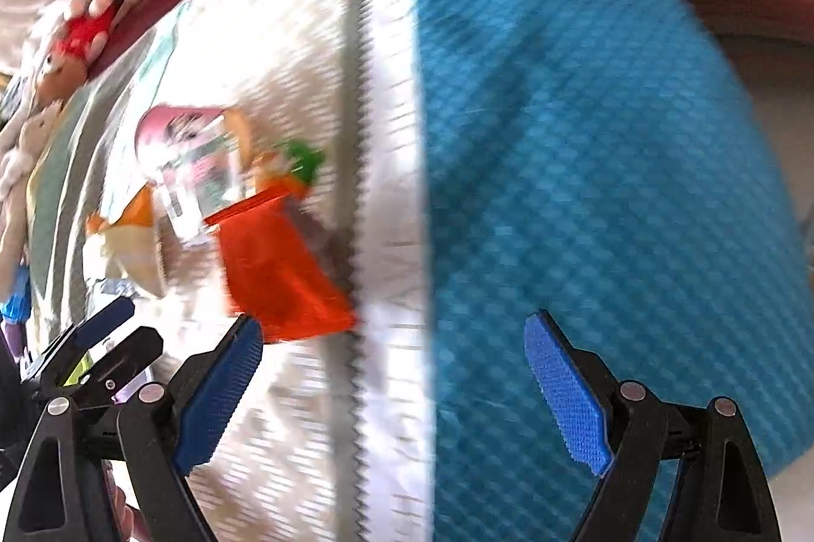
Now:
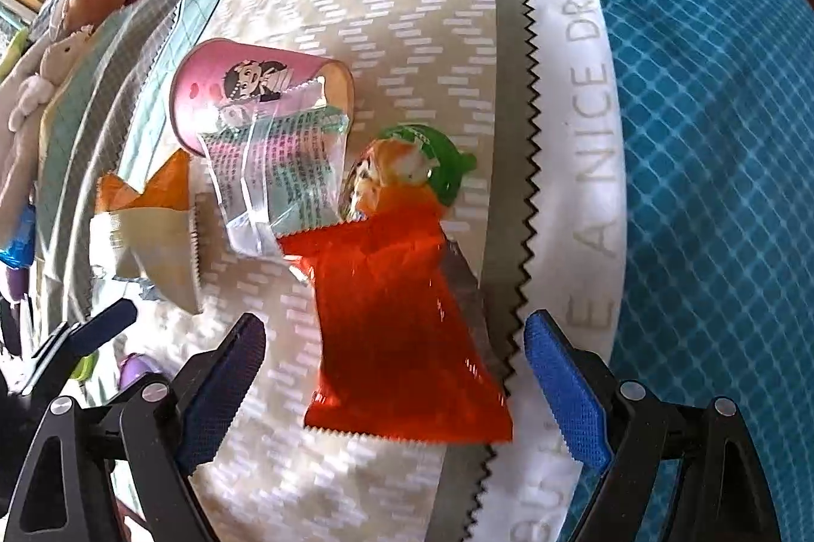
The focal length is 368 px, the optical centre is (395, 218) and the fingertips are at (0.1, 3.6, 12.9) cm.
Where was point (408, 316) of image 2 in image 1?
[279, 258]
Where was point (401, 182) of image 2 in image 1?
[272, 175]
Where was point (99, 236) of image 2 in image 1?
[91, 254]
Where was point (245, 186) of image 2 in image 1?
[182, 193]
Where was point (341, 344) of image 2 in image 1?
[240, 283]
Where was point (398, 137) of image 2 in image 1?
[272, 149]
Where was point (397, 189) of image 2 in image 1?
[270, 179]
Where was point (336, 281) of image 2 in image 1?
[234, 242]
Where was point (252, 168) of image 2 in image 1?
[185, 181]
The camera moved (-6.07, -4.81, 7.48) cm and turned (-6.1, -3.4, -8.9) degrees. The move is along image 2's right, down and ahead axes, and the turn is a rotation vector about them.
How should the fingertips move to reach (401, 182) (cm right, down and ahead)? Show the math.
Same point in image 1: (272, 175)
Lens distortion: too large to triangulate
Depth by eye: about 15.2 cm
Right of the camera = (x - centre x) * depth / focal length = (401 - 395) * 15.2 / 368 = 0.2 cm
Down from the camera = (y - centre y) * depth / focal length = (182 - 218) * 15.2 / 368 = -1.5 cm
Offset = (right, down, depth) - fingertips = (0.2, -1.5, 15.2) - (0.1, 3.6, 12.9) = (0.1, -5.1, 2.3) cm
Is that point where the fingertips would close? no
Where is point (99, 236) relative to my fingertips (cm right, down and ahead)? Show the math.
Same point in image 1: (91, 254)
Lens distortion: too large to triangulate
Depth by eye: about 18.2 cm
Right of the camera: about -19.3 cm
Down from the camera: about 1.2 cm
Offset = (right, down, depth) - fingertips = (-19.3, 1.2, 18.2) - (0.1, 3.6, 12.9) = (-19.4, -2.4, 5.3) cm
Is that point where the fingertips would close? no
